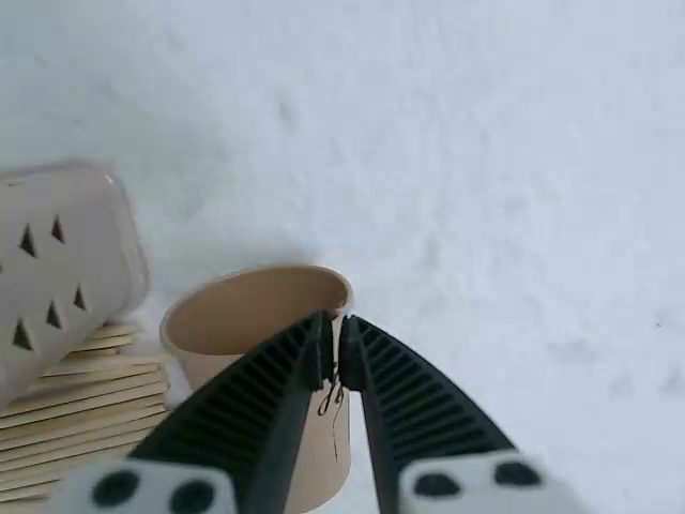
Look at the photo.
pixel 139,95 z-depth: 19.1 centimeters.
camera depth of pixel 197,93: 19.0 centimeters.
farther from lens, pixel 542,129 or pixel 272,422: Pixel 542,129.
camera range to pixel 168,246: 21.3 centimeters.
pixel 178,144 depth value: 19.7 centimeters.
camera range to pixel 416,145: 19.4 centimeters.
